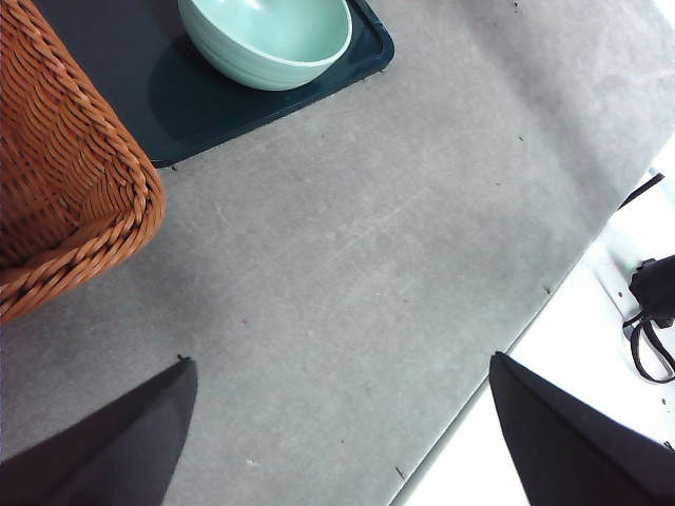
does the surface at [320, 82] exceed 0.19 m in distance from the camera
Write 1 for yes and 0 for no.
1
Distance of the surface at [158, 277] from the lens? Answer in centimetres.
roughly 28.6 cm
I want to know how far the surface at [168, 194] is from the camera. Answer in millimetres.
roughly 306 mm
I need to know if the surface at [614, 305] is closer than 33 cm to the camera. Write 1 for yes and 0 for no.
0
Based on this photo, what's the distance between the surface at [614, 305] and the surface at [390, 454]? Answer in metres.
roughly 0.291 m
